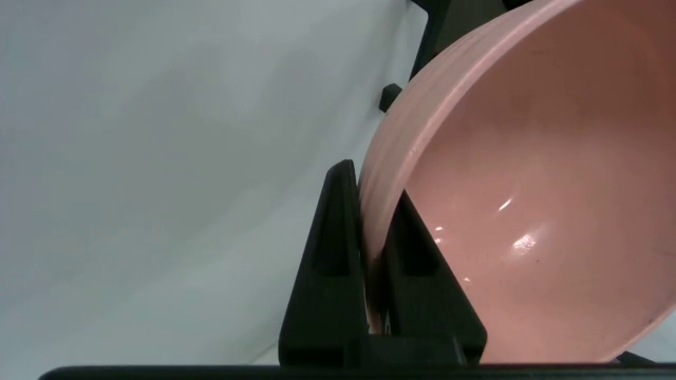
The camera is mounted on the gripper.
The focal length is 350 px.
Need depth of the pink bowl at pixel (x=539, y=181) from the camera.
15.4 centimetres.
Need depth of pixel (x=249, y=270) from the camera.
31.3 centimetres.
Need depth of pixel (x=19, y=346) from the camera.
20.2 centimetres.
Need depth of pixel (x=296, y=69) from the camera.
18.8 centimetres.
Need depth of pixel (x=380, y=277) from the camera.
8.4 centimetres.
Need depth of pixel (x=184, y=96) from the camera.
15.8 centimetres.
